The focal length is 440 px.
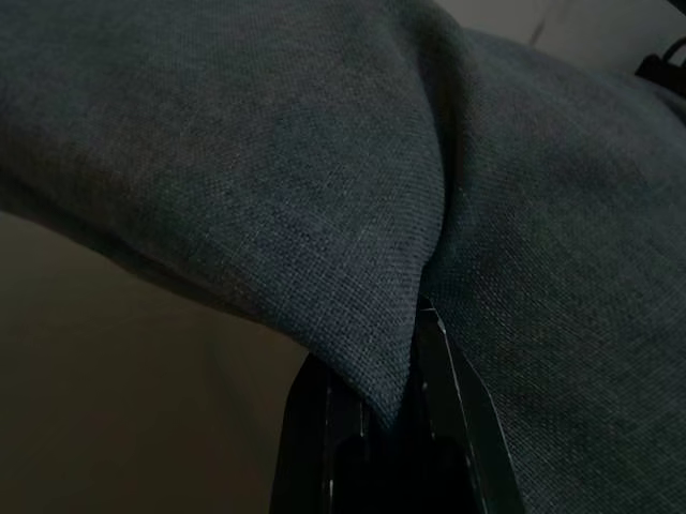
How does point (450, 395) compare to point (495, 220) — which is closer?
point (450, 395)

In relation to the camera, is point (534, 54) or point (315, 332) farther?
point (534, 54)

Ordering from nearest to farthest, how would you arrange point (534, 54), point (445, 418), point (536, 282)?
point (445, 418) < point (536, 282) < point (534, 54)

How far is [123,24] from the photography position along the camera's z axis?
10.0 centimetres

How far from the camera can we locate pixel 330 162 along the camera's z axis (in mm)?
86

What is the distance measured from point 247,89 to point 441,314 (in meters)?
0.065

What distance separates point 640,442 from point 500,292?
3.7 cm

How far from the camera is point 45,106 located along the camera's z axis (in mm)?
87

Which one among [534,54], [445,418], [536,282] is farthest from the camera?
[534,54]

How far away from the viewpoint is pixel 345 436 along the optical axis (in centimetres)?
6.5

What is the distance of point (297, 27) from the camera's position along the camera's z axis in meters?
0.110

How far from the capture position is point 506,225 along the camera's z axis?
10.0 cm

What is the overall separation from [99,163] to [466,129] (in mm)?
79

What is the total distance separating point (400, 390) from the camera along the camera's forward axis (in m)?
0.074

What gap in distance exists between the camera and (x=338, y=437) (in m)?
0.065

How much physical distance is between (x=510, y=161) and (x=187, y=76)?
0.076 m

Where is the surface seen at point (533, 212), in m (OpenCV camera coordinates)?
(0.043, -0.010, 0.101)

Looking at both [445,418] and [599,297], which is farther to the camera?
[599,297]

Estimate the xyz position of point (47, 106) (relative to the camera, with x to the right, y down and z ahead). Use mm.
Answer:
(-60, -30, 87)

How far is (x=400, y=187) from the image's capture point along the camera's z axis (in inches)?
3.52

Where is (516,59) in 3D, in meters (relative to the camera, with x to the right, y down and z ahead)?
(0.053, -0.062, 0.137)

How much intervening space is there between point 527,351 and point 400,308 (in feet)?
0.107

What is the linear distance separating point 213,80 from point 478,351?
8.1 cm
